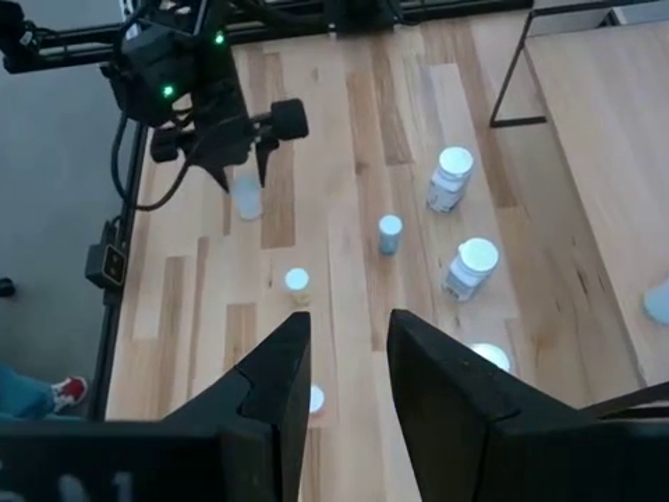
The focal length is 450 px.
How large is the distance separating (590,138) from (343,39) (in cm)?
46.6

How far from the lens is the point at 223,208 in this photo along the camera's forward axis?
0.64 meters

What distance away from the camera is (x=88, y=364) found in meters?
1.45

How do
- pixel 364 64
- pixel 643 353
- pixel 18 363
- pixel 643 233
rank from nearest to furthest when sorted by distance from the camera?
pixel 643 353
pixel 643 233
pixel 364 64
pixel 18 363

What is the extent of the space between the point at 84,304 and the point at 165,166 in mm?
1117

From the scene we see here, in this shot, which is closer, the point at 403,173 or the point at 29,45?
the point at 403,173

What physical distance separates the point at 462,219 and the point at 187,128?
1.198 ft

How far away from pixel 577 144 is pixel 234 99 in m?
0.35

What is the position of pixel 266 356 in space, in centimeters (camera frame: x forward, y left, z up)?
(7.8, 1.2, -1.8)

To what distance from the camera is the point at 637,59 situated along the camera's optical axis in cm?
50.5

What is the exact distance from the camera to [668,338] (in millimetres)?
375

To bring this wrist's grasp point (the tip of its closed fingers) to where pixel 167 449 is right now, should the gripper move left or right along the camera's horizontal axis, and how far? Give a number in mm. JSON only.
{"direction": "left", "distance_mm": 17}

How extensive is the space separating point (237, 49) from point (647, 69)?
1.978 ft

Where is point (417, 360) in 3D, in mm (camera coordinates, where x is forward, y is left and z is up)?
(85, -15, -20)

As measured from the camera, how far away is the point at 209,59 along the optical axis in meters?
0.44

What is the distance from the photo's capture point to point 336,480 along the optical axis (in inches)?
18.69

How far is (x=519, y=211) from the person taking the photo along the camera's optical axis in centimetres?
60.4

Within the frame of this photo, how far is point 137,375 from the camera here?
536 millimetres

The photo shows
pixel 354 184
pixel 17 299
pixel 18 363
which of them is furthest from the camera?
pixel 17 299

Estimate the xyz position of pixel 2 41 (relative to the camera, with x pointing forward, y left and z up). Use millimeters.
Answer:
(750, 580, 366)

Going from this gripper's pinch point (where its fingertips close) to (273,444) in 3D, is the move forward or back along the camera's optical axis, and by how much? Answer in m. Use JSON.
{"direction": "back", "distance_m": 0.056}

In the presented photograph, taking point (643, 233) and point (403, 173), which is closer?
point (643, 233)

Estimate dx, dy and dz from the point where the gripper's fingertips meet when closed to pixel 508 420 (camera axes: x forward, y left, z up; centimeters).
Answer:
(-5.0, -1.8, -0.3)

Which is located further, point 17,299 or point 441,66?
point 17,299

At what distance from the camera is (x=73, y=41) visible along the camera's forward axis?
81.0 centimetres

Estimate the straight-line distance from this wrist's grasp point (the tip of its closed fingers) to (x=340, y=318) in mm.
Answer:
449

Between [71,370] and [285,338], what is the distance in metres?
1.65
